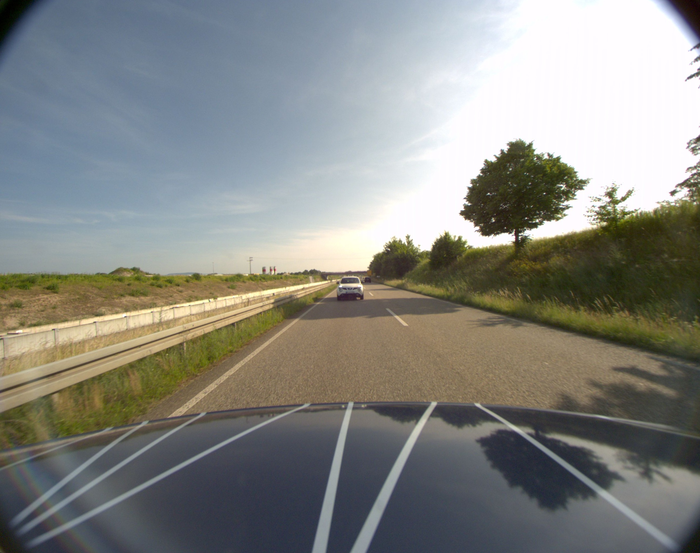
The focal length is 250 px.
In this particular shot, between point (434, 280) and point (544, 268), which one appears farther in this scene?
point (434, 280)

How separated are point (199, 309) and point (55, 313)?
23.2 m

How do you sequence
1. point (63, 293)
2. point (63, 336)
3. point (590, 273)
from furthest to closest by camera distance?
point (63, 293)
point (63, 336)
point (590, 273)

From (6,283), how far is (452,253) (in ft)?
202

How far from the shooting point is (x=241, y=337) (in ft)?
21.6

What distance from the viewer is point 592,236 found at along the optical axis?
43.5 ft

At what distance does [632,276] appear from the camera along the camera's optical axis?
28.7ft

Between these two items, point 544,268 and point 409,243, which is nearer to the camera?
point 544,268

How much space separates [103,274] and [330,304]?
6245 centimetres

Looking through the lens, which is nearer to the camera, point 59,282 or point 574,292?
point 574,292

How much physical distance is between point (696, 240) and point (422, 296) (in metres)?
12.7

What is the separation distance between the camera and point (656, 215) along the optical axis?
11035 mm

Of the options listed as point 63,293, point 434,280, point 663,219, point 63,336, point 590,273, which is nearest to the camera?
point 590,273

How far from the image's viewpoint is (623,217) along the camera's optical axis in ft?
36.3

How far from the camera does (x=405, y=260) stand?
49.7 metres

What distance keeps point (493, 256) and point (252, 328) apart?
22.1 meters

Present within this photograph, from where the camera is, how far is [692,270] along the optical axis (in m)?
7.55

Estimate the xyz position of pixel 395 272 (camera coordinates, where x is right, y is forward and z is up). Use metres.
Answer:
(9.15, 50.97, 1.36)

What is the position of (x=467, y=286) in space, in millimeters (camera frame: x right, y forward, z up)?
(8880, 18747, -532)

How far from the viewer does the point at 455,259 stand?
100ft

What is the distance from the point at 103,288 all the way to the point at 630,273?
6692 cm

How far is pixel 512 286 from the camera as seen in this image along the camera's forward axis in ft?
47.8

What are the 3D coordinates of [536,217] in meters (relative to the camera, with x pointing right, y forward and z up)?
(12.22, 16.24, 4.08)
